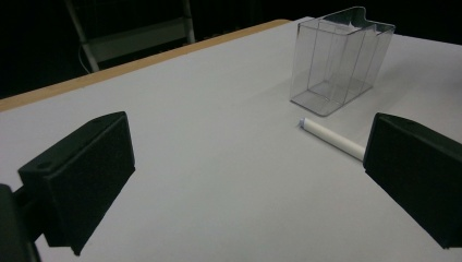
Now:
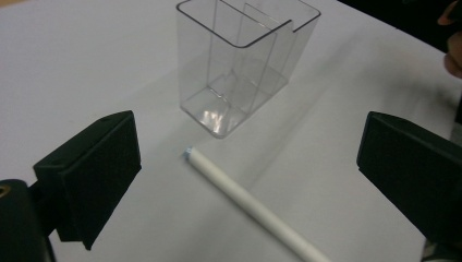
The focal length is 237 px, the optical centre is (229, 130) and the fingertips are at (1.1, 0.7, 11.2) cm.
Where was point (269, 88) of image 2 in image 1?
[357, 91]
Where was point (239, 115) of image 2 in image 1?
[336, 105]
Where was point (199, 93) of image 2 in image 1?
[303, 93]
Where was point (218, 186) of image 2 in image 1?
[328, 139]
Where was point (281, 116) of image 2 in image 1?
[370, 109]
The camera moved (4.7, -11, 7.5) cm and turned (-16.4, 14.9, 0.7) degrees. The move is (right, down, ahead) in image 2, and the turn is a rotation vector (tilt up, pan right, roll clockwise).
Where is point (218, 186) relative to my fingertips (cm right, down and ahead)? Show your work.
Match in image 1: (328, 139)
Lens distortion: small
With the camera's turn undone = (328, 139) rotated by (16.4, -14.9, -0.7) degrees = (263, 71)
Parallax in y = 71 - 186 = -115 px
Pixels from centre = 71 - 130 = -59 px
Depth = (focal length * move down - pixels from centre * move ahead) / parallax = (237 * (-11) - (-59) * 7.5) / (-115) = (-2607 - (-442.5)) / (-115) = -2164.5 / (-115) = 18.8 cm
Right of the camera = (x - centre x) * depth / focal length = (218 - 229) * 18.8 / 237 = -0.9 cm
Down from the camera = (y - centre y) * depth / focal length = (186 - 130) * 18.8 / 237 = 4.4 cm
Offset = (right, down, depth) - fingertips = (-0.9, 4.4, 18.8) - (1.1, 0.7, 11.2) = (-2.0, 3.7, 7.6) cm
Between the fingers? no
